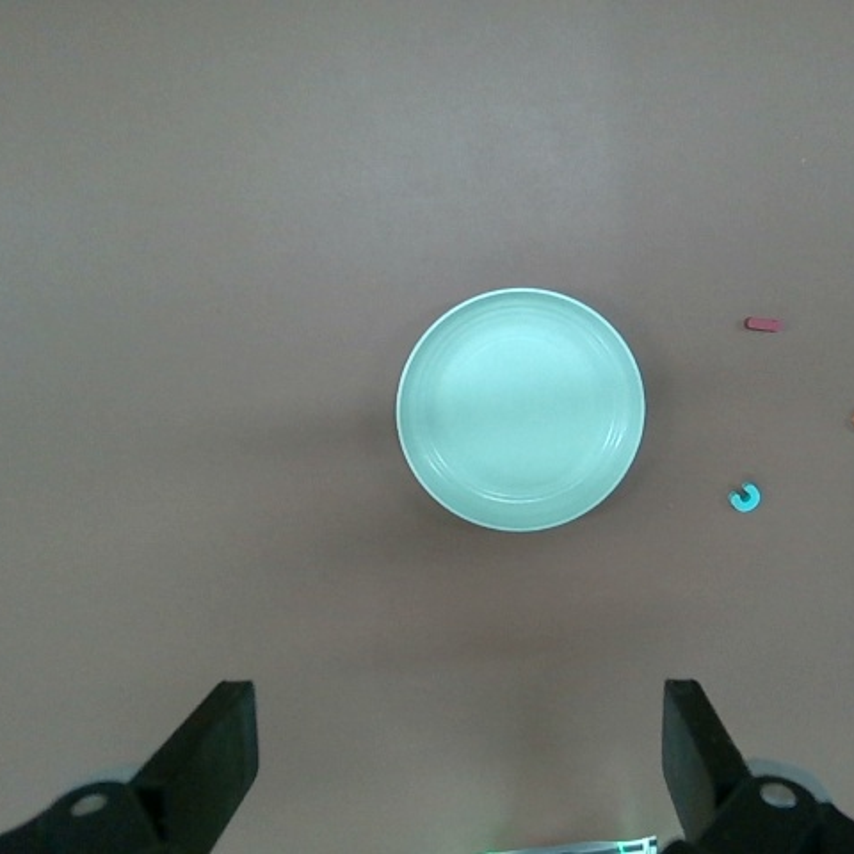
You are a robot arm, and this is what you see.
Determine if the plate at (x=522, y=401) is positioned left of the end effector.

Nope.

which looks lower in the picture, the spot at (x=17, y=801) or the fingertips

The spot at (x=17, y=801).

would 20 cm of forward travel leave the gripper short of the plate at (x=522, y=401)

Yep.

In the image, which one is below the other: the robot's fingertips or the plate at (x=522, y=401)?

The robot's fingertips.

